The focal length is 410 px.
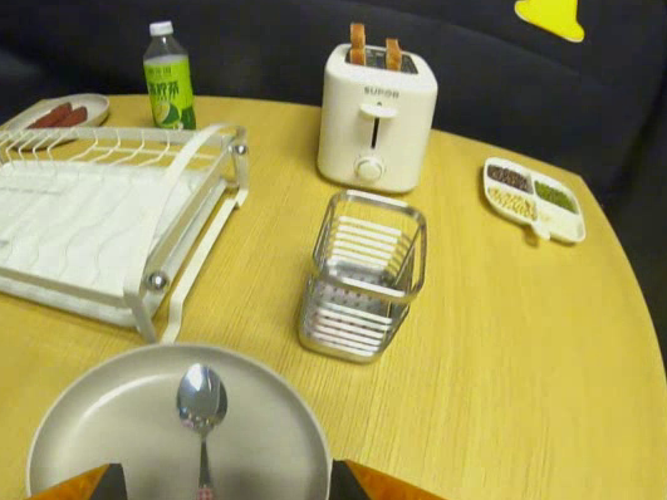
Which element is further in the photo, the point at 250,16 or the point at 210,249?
the point at 250,16

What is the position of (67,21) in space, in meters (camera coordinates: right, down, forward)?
(-0.472, -0.568, 0.581)

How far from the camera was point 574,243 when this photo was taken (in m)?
0.489

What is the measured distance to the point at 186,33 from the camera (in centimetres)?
63.2

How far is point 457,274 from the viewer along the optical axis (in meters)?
0.397

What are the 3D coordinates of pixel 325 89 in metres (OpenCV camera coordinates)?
(0.002, -0.201, 0.422)

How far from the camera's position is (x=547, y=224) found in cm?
48.2

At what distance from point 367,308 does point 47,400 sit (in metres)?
0.254

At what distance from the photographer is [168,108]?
0.487m

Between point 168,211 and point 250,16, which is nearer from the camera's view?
point 168,211

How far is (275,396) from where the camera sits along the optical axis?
0.250 metres

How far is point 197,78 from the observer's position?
0.704 meters

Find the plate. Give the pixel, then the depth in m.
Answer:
(119, 435), 0.220 m

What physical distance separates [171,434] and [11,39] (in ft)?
3.173

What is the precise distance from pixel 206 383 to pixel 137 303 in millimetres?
78

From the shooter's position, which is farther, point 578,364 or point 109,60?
point 109,60

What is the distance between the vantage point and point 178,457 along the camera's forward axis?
22.0 centimetres

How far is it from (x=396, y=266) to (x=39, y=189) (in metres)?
0.436
